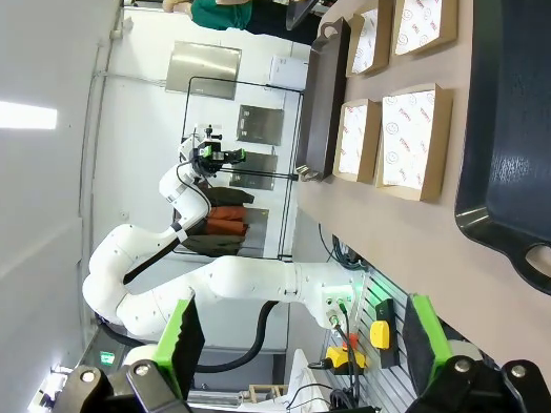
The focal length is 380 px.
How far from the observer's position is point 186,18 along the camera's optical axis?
4121 millimetres

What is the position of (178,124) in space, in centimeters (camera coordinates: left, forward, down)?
(112.8, 424.0, -94.1)

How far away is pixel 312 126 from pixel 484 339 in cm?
79.0

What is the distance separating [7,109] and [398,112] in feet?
8.570

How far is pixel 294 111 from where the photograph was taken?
4.417 meters

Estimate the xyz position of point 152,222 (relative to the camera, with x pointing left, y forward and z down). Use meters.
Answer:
(1.430, 4.294, 0.186)

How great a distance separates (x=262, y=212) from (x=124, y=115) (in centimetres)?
200.3

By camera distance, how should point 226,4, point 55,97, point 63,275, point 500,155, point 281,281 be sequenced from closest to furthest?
point 500,155 < point 281,281 < point 226,4 < point 55,97 < point 63,275

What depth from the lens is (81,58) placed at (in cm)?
324.3

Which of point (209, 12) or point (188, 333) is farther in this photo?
point (209, 12)

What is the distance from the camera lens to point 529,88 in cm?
28.5

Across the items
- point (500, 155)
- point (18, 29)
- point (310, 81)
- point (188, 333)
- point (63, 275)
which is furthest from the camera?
point (63, 275)

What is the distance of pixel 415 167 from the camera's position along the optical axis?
474 millimetres

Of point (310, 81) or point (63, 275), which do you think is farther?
point (63, 275)

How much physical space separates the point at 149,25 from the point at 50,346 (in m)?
3.724

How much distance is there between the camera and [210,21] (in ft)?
8.717

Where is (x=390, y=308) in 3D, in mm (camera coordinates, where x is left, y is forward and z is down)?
(-251, 791, 225)

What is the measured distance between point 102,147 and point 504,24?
14.692ft

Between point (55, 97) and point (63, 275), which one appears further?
point (63, 275)

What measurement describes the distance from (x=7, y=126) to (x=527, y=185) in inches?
112.01

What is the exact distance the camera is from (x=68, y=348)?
141.94 inches

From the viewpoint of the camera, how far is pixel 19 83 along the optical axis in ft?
7.158

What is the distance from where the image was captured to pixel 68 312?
3649 mm
